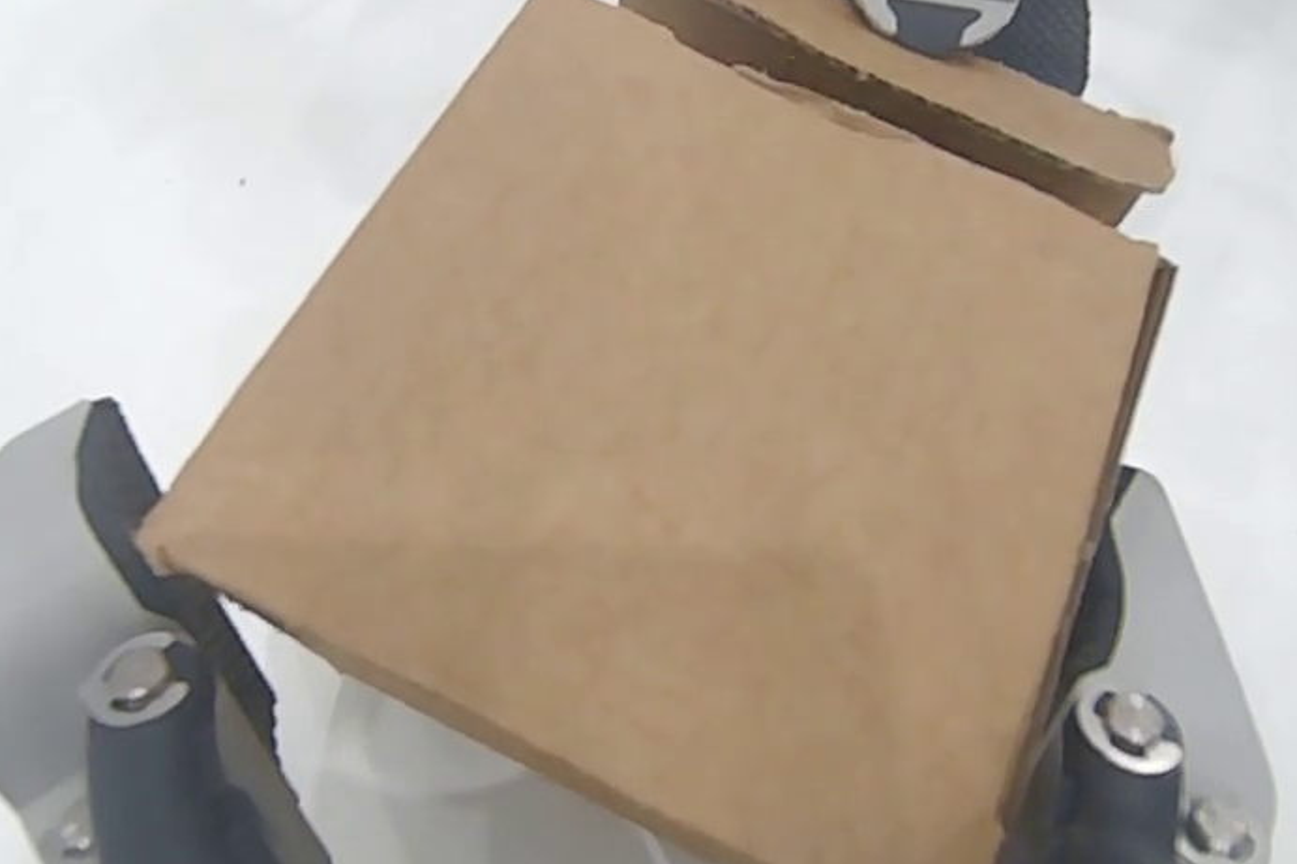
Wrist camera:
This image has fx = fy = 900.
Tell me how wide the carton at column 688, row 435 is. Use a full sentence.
The carton at column 688, row 435 is approximately 8.5 centimeters in width.
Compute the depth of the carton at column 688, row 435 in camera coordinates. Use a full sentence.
Relative to the camera, the carton at column 688, row 435 sits at a depth of 9.0 centimeters.
